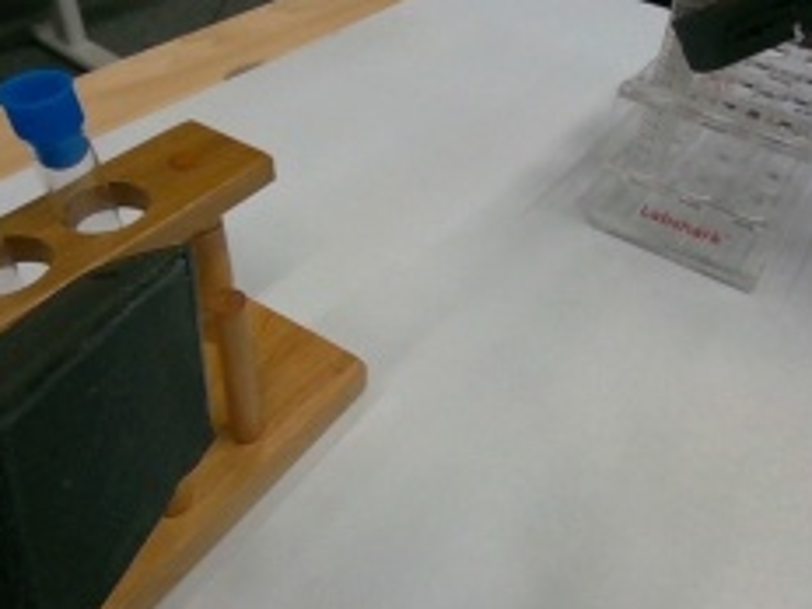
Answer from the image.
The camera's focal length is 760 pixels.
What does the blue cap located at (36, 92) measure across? around 0.015 metres
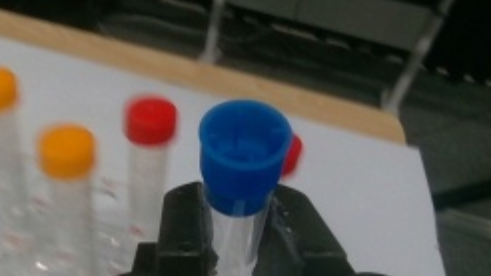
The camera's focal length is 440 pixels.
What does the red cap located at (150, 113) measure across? around 0.018 metres
